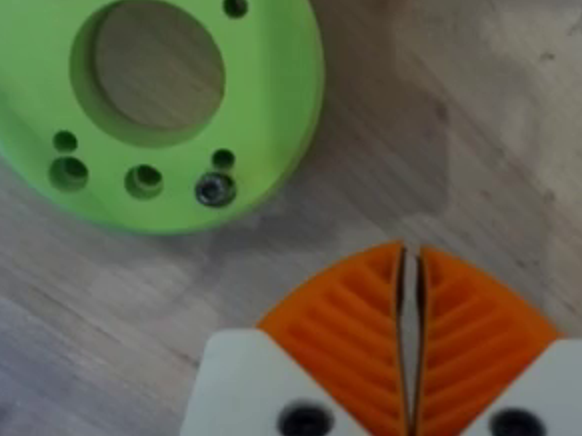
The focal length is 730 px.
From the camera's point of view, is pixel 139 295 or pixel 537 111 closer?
pixel 537 111

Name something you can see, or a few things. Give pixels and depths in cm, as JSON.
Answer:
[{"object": "green disc", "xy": [143, 53], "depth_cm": 20.6}]

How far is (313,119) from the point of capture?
19.7 centimetres

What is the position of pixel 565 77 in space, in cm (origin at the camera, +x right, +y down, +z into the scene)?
(8.2, -4.3, 21.1)

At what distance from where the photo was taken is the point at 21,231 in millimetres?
228

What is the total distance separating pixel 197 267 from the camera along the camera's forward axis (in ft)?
0.764

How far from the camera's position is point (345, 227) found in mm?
228

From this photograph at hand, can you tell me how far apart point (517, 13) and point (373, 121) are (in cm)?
5.2

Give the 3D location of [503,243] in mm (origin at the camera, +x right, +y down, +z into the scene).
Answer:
(69, 8, 231)

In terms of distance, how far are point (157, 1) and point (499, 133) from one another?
105 mm

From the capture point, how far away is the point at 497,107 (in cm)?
21.4

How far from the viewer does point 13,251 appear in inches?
9.05

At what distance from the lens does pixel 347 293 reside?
0.159 meters

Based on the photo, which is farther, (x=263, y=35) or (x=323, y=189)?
(x=323, y=189)

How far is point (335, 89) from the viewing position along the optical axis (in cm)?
21.2

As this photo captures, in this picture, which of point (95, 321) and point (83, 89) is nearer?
point (83, 89)

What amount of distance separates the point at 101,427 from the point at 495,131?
16.2cm
